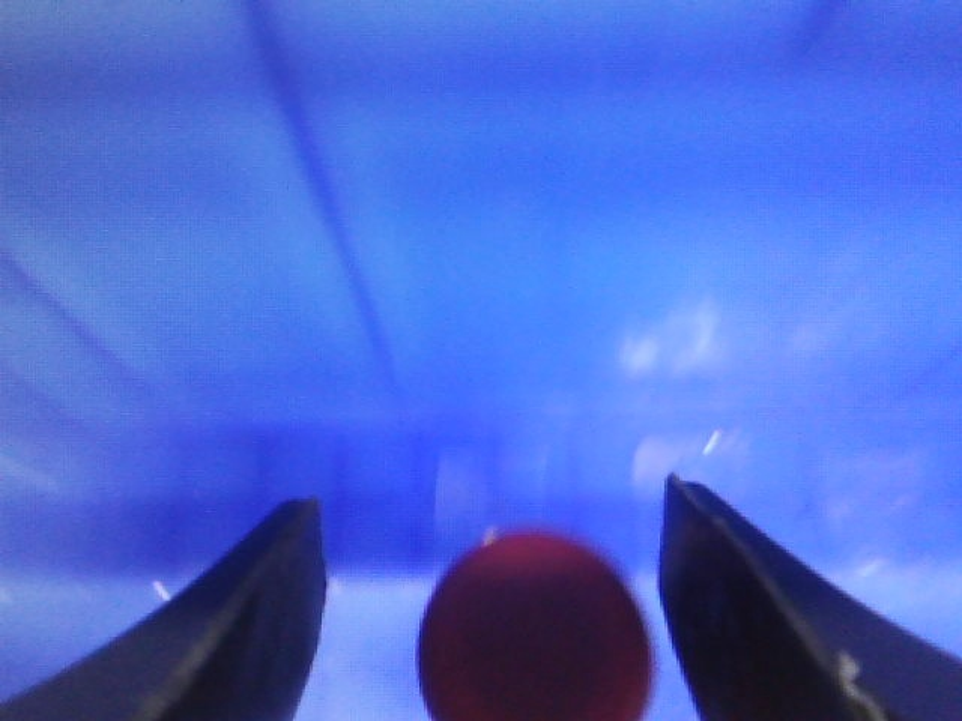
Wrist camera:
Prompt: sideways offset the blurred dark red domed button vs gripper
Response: Right 7 mm

